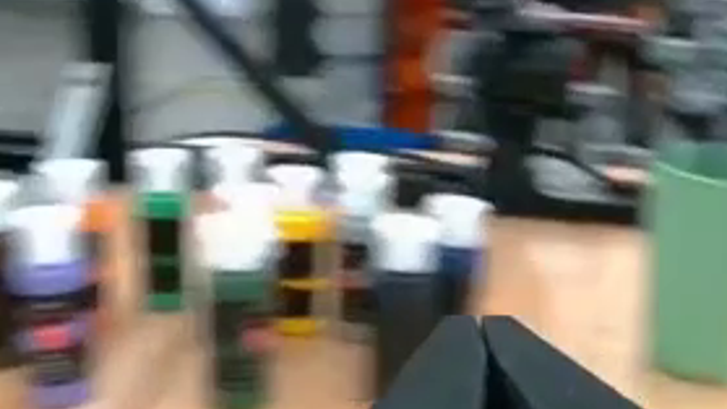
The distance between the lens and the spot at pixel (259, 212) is 449 mm.
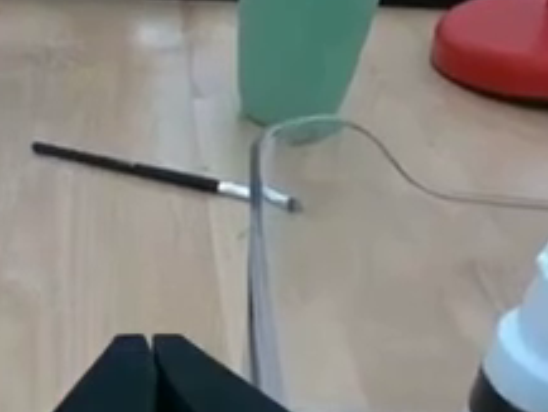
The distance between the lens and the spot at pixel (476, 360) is 344 mm.
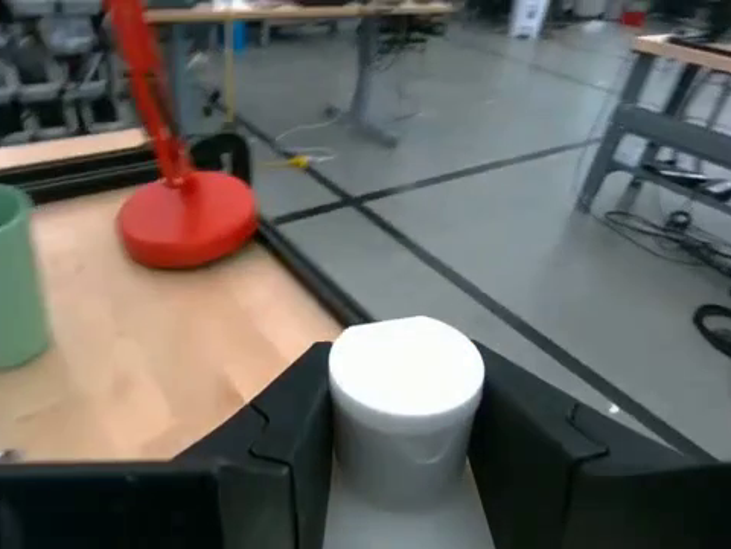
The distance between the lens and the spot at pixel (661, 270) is 2207 mm.
